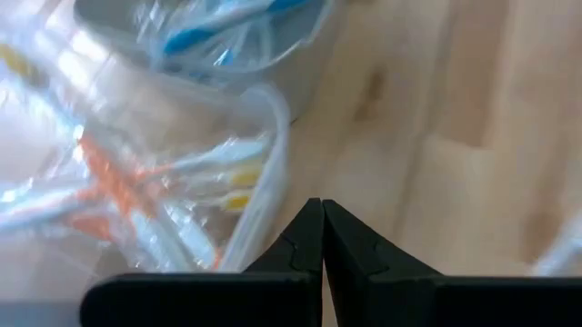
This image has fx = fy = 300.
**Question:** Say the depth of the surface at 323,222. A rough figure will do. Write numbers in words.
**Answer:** Nine centimetres

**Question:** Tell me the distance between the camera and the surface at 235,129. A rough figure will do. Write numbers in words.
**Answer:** Twenty-two centimetres

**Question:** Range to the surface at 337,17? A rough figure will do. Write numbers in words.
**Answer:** Twenty-four centimetres

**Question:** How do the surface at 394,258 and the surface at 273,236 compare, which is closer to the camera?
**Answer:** The surface at 394,258

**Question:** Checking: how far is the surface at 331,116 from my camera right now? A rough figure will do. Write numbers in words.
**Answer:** Twenty-two centimetres

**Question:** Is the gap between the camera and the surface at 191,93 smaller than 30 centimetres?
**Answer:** Yes

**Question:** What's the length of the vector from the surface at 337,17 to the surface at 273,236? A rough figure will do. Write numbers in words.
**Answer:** Eighteen centimetres

